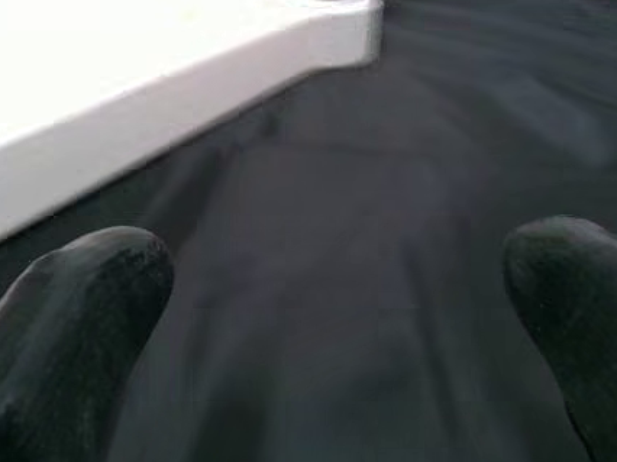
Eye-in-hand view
The depth of point (365, 102) is 29 centimeters.
The estimated depth of point (300, 329) from the camera is 17 centimeters.
From the look of it, point (561, 151) is 24 centimeters from the camera.
The straight-line distance between point (86, 257) and point (371, 206) is 15 centimeters.
The distance between the lens and point (371, 206) is 22 centimeters.
Of point (86, 257) and point (204, 220), the lower depth value goes to point (86, 257).
Point (526, 157) is at a depth of 24 centimeters.
The Euclidean distance from point (561, 151) to point (365, 102) measures 10 centimeters.
